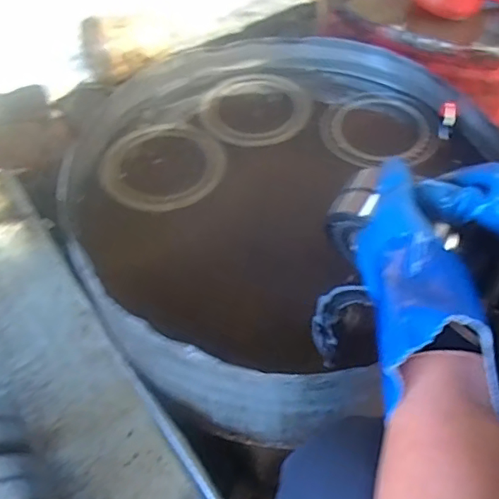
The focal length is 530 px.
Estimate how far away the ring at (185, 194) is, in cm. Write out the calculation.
Edges: (98, 167), (225, 167)
Physical size ~ 17.8 cm
Size in pixels = 225 - 98 = 127 px
Depth = focal length * physical size / size in pixels = 530 * 17.8 / 127 = 74.3 cm
